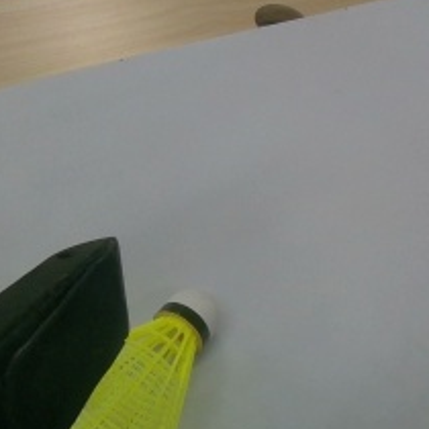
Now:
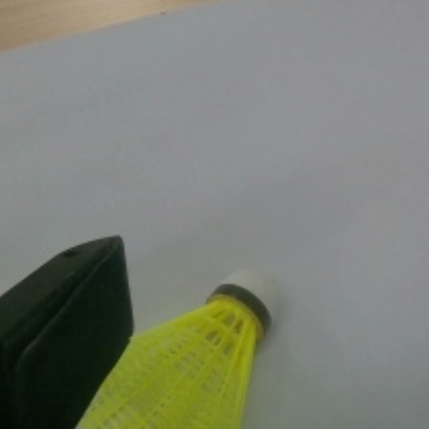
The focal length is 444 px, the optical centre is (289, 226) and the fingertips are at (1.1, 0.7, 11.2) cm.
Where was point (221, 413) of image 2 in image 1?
[164, 414]
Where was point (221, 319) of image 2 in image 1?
[165, 332]
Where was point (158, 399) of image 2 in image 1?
[109, 402]
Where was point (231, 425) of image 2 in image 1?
[173, 424]
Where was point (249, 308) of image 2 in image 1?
[191, 323]
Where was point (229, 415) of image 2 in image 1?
[171, 415]
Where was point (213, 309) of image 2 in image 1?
[158, 324]
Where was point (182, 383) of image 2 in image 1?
[131, 388]
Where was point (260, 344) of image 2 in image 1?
[199, 355]
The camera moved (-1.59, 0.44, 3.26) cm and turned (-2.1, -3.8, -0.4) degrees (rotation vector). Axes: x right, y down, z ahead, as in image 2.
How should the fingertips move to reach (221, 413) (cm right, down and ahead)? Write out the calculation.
Match in image 1: (164, 414)
Lens distortion: small
Corrected for the turn = (164, 414) rotated by (2.1, 3.8, 0.4) degrees = (196, 392)
Shift in x = 196 - 221 = -25 px
Pixels from centre = 196 - 289 = -93 px
Depth = (focal length * move right - pixels from centre * move ahead) / shift = (444 * (-1.59) - (-93) * 3.26) / (-25) = (-705.96 - (-303.18)) / (-25) = -402.78 / (-25) = 16.1 cm
Right of the camera = (x - centre x) * depth / focal length = (221 - 289) * 16.1 / 444 = -2.5 cm
Down from the camera = (y - centre y) * depth / focal length = (413 - 226) * 16.1 / 444 = 6.8 cm
From the fingertips = (right, down, depth) - fingertips = (-2.5, 6.8, 16.1) - (1.1, 0.7, 11.2) = (-3.6, 6.1, 4.9) cm
Is that point where the fingertips would close? no
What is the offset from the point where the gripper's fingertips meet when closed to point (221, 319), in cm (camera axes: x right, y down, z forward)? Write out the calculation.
Match in image 1: (165, 332)
Lens distortion: small
Corrected for the turn = (165, 332) rotated by (2.1, 3.8, 0.4) degrees = (196, 313)
Shift in x = 196 - 221 = -25 px
Pixels from centre = 196 - 289 = -93 px
Depth = (focal length * move right - pixels from centre * move ahead) / shift = (444 * (-1.59) - (-93) * 3.26) / (-25) = (-705.96 - (-303.18)) / (-25) = -402.78 / (-25) = 16.1 cm
Right of the camera = (x - centre x) * depth / focal length = (221 - 289) * 16.1 / 444 = -2.5 cm
Down from the camera = (y - centre y) * depth / focal length = (319 - 226) * 16.1 / 444 = 3.4 cm
From the fingertips = (right, down, depth) - fingertips = (-2.5, 3.4, 16.1) - (1.1, 0.7, 11.2) = (-3.6, 2.7, 4.9) cm
Is that point where the fingertips would close? no
